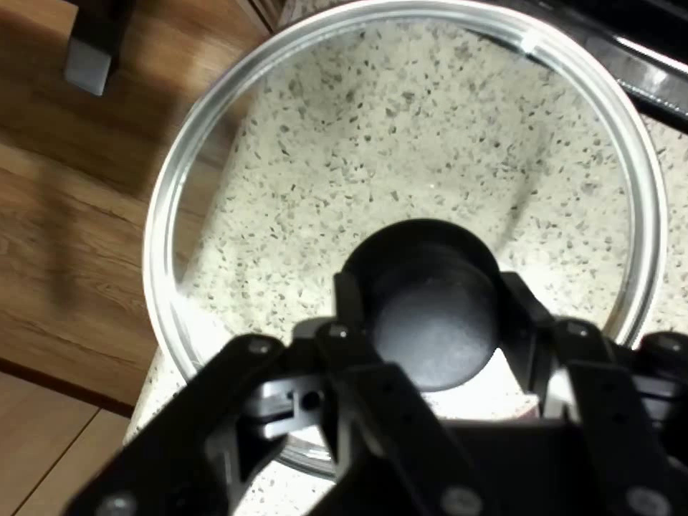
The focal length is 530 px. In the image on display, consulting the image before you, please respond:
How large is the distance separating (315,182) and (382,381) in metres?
0.17

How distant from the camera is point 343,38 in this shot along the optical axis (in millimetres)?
242

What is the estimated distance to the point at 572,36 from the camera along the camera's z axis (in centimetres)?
20.4

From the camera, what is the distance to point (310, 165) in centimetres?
25.9

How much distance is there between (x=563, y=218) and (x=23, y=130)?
1.14 m

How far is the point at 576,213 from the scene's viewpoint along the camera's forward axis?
0.873ft

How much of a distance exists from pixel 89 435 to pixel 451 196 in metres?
1.05

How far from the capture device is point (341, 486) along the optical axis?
0.275 ft

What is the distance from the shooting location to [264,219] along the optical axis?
10.48 inches

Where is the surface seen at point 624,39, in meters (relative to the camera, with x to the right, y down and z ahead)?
(0.106, -0.083, 0.201)

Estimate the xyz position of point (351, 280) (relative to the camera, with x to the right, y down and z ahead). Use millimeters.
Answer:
(2, 7, 158)

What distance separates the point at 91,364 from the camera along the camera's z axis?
3.966ft

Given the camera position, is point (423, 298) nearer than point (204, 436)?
No

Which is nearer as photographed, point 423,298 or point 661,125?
point 423,298

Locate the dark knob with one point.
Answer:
(436,350)

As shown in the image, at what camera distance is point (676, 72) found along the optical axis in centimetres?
20.4

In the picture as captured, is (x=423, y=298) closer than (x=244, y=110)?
Yes

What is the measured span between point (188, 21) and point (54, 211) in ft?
1.61
